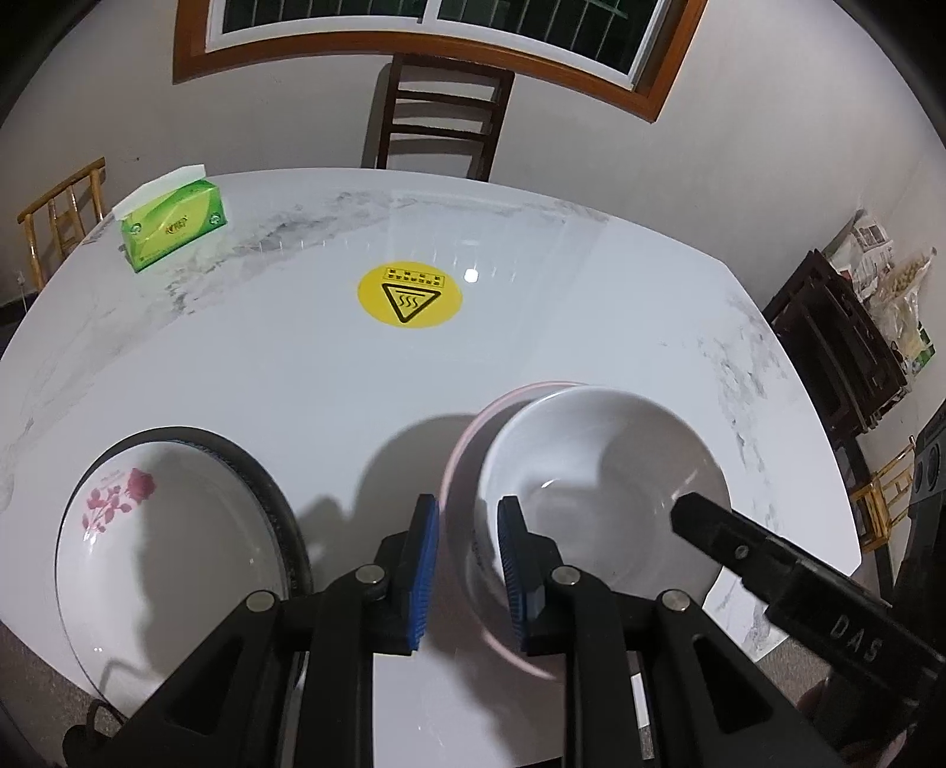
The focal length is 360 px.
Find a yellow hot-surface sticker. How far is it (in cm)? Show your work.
Pixel: (405, 294)
Edges: (358, 295), (462, 295)
Size in the image = 462 - 358 = 104 px
True size: about 9.8 cm
Depth = focal length * true size / size in the image = 360 * 9.8 / 104 = 33.9 cm
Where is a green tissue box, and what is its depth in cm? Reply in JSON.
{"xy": [188, 211], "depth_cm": 28.1}
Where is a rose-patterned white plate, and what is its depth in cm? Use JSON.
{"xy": [198, 540], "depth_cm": 16.4}
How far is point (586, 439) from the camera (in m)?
0.170
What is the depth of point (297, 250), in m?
0.331
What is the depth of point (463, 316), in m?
0.320
